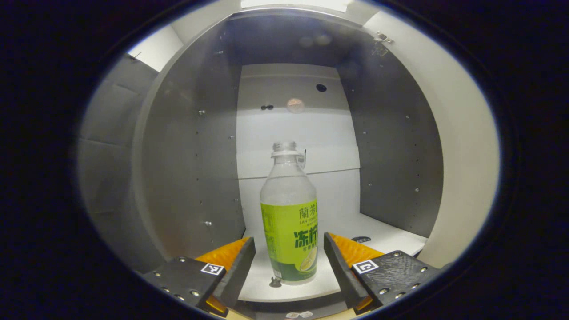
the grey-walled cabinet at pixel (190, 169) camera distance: 0.152 m
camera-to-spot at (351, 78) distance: 0.360 m
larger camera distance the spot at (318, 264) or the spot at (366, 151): the spot at (366, 151)
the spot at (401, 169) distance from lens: 0.240 m
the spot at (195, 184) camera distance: 0.159 m
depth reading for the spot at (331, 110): 0.427 m
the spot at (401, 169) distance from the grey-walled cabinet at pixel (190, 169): 0.390 m
